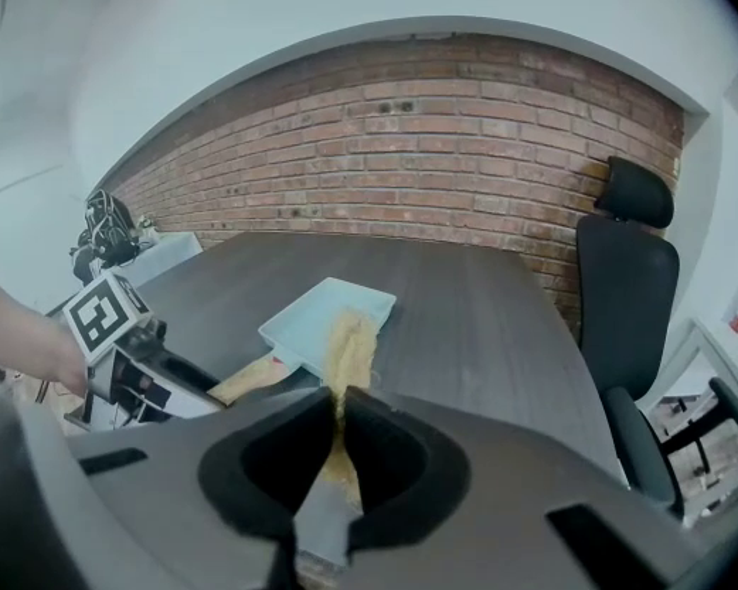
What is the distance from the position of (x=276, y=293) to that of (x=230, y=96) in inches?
36.48

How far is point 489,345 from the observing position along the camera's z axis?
34.3 cm

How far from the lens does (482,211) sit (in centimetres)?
63.7

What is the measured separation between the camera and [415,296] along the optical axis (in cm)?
46.3

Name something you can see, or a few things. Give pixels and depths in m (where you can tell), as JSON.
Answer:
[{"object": "brick wall", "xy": [453, 126], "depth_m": 0.524}, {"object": "black office chair", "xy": [629, 265]}, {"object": "sponge", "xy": [346, 351], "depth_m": 0.117}, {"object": "pan", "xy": [333, 317]}]

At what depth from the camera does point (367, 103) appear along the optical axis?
540mm

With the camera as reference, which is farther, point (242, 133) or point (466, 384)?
point (242, 133)

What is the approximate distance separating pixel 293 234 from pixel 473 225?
0.684 metres

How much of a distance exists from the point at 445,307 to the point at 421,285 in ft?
0.304

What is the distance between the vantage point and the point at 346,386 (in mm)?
107

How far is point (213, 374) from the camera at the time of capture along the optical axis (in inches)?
10.84

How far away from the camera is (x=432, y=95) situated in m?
0.486

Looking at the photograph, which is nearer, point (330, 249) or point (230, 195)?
point (330, 249)

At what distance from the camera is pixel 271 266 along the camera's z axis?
0.584 m

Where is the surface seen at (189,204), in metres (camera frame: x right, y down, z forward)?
(-1.073, -0.546, 0.959)

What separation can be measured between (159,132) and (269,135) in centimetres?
86.3

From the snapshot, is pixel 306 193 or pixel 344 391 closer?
pixel 344 391

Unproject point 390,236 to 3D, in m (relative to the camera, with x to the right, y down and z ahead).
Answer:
(0.080, -0.212, 0.772)
